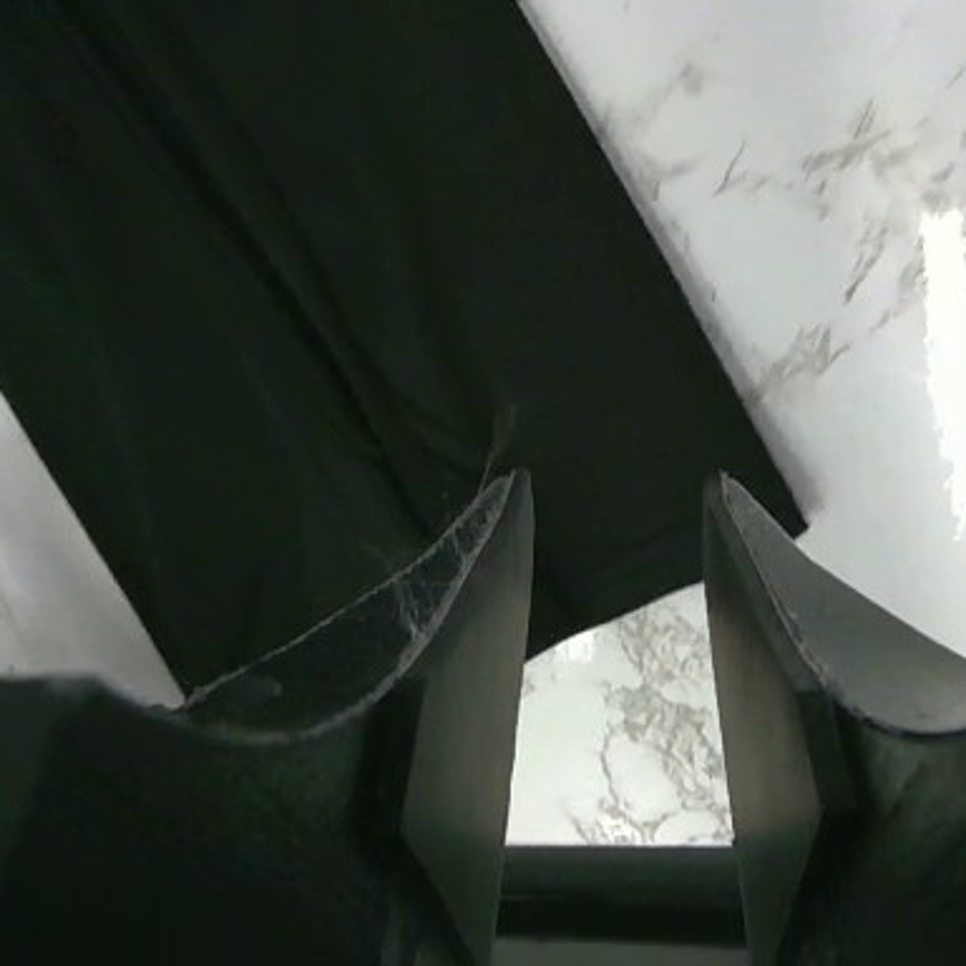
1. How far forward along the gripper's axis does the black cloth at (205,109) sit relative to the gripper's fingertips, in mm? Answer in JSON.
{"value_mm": 174}
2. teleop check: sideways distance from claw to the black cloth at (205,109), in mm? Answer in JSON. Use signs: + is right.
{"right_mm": -126}
